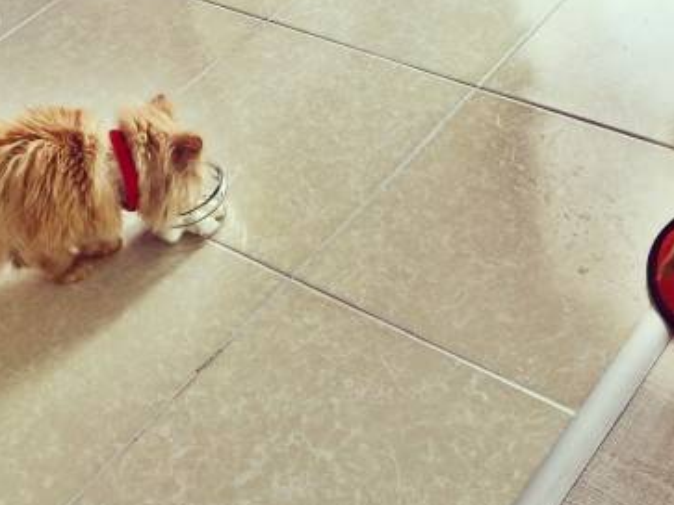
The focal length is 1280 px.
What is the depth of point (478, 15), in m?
1.859
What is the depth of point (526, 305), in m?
1.488
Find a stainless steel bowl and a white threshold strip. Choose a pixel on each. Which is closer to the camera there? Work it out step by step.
Stainless steel bowl: pixel (208, 199), depth: about 159.2 cm
White threshold strip: pixel (548, 485), depth: about 133.7 cm
Compare the depths: 133.7 < 159.2
Closer: white threshold strip
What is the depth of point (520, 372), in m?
1.433
